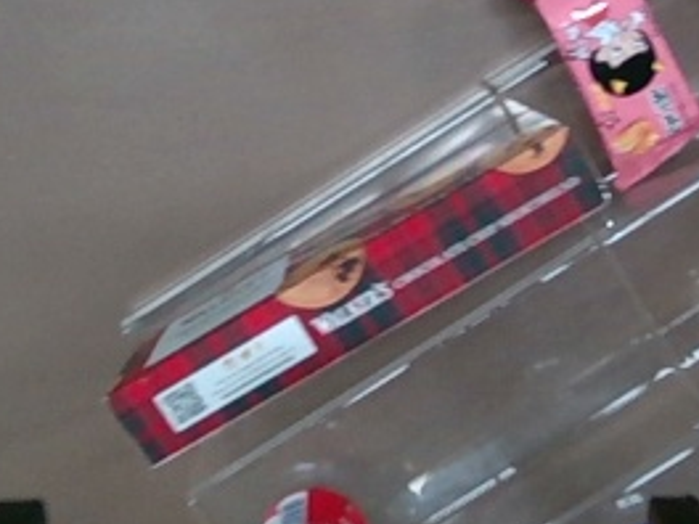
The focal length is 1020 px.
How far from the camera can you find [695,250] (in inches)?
22.18

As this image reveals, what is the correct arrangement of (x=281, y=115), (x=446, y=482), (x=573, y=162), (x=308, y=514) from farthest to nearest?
1. (x=446, y=482)
2. (x=281, y=115)
3. (x=308, y=514)
4. (x=573, y=162)

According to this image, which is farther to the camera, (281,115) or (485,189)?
(281,115)

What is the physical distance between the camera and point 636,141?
0.49 metres

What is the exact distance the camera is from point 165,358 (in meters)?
0.47

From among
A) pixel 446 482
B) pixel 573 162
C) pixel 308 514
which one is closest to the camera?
pixel 573 162

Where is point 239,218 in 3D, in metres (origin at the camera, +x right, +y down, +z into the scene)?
(-0.059, -0.025, 0.566)

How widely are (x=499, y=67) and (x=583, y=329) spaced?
15.5cm

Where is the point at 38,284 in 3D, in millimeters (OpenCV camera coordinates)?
(-169, 11, 574)

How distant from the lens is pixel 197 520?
600 mm

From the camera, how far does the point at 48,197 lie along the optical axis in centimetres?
56.5

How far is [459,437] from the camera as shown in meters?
0.59

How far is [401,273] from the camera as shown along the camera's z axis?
0.46 m

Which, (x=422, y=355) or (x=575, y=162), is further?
(x=422, y=355)

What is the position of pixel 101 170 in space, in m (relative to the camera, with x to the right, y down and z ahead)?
(-0.134, -0.051, 0.562)

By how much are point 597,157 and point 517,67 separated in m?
0.07

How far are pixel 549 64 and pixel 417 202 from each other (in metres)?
0.13

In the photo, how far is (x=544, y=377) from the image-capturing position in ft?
1.90

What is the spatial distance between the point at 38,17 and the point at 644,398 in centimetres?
39.5

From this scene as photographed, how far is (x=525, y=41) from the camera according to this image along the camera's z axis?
54.5 centimetres

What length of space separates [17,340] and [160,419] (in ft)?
0.49

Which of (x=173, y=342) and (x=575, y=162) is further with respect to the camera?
(x=173, y=342)

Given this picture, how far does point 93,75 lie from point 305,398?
212 millimetres
